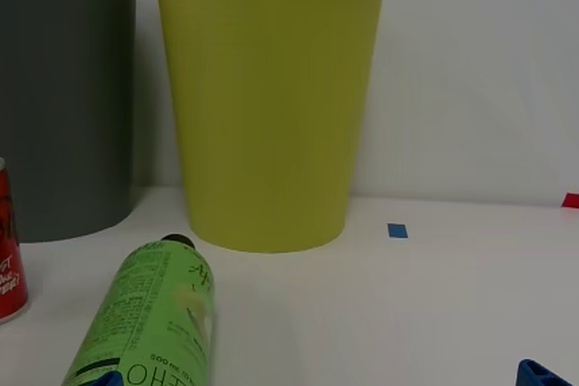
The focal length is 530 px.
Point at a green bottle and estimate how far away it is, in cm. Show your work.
Location: (158, 322)
Edges: (71, 368), (206, 381)
Apparent size = √((206 - 71)² + (381 - 368)²) = 136 px
Real size ≈ 5.9 cm
Distance from the camera = focal length · real size / apparent size = 530 · 5.9 / 136 = 23.0 cm
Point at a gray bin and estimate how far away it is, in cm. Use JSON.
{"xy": [66, 55], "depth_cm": 42.4}
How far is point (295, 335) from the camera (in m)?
0.36
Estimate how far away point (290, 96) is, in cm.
42.0
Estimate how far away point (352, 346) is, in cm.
35.5
